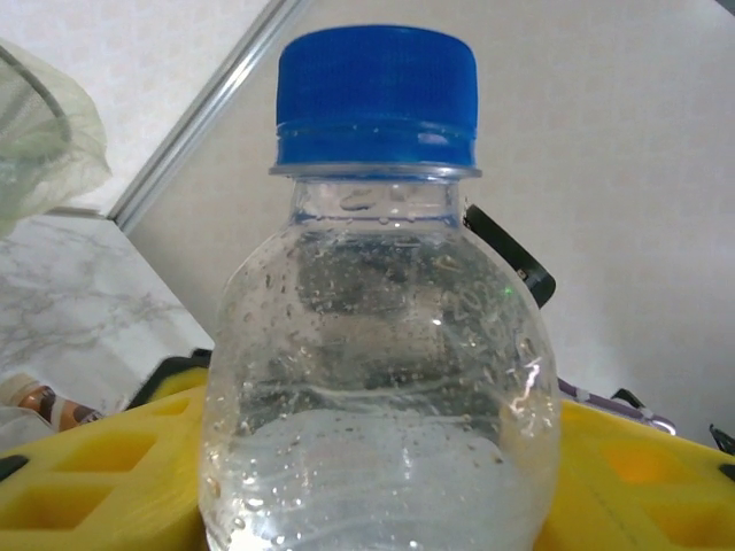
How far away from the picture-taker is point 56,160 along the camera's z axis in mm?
316

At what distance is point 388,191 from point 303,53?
0.095ft

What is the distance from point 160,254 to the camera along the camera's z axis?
0.913m

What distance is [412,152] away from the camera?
7.6 cm

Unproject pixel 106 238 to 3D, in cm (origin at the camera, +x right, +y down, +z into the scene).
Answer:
(-46.8, -6.4, 80.3)

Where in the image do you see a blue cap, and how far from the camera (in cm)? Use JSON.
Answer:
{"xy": [377, 98], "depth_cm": 7.4}

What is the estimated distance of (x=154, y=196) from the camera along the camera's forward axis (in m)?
0.903

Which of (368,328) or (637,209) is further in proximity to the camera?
(637,209)

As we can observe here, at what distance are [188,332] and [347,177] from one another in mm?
773

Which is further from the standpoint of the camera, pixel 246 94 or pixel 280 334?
pixel 246 94

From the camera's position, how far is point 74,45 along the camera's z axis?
58.5 centimetres

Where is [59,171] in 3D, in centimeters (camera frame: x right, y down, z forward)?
(-22.0, -7.3, 31.9)

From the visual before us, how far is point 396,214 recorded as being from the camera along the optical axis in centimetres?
8.0

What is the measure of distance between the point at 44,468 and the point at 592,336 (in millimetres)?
766

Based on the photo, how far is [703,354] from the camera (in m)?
0.670

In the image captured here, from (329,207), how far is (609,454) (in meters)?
0.061

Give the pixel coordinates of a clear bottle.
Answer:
[373,344]

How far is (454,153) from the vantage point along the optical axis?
0.079m

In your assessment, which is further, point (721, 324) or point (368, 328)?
point (721, 324)
